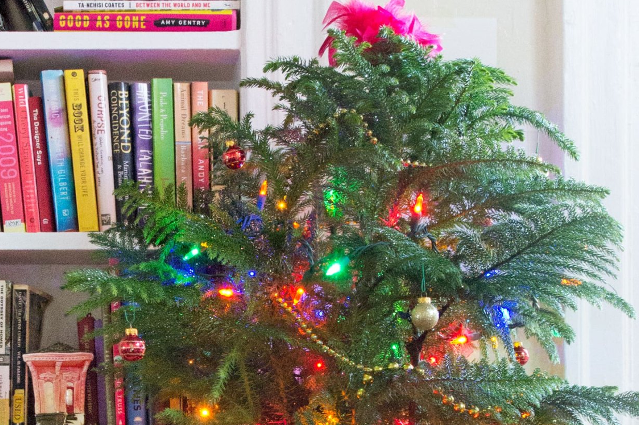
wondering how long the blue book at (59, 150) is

About 0.23 metres.

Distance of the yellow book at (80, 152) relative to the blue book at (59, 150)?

About 0.03 metres.

